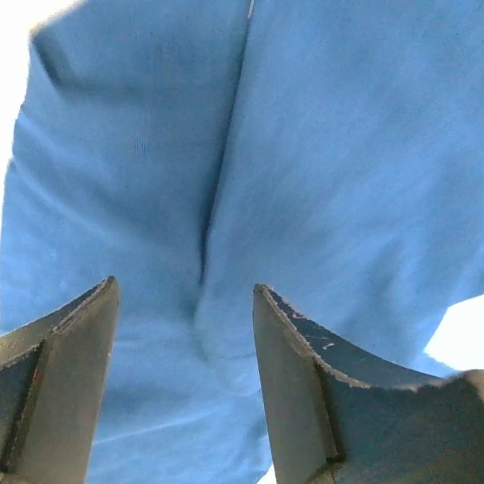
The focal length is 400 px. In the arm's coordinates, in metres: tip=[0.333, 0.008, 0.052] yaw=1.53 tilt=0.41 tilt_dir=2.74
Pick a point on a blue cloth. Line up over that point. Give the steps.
Blue cloth: pixel (324, 151)
Spot straight below the gripper: (175, 243)
Offset right in the image ~ 0.065 m
Offset up in the image ~ 0.042 m
Image right, in the arm's axes = (cos(yaw), sin(yaw)) = (cos(1.53), sin(1.53)) = (0.041, 0.999)
Image up, in the arm's axes = (-sin(yaw), cos(yaw)) = (-0.999, 0.041)
Move = offset right * image right + offset up * image up = 0.065 * (0.041, 0.999) + 0.042 * (-0.999, 0.041) = (-0.039, 0.067) m
New position = tip + move = (0.333, 0.008) + (-0.039, 0.067) = (0.294, 0.075) m
Length of the move = sqrt((-0.039)**2 + 0.067**2) = 0.078 m
Lined up before the move (within 0.02 m)? 0.078 >= 0.02, so no
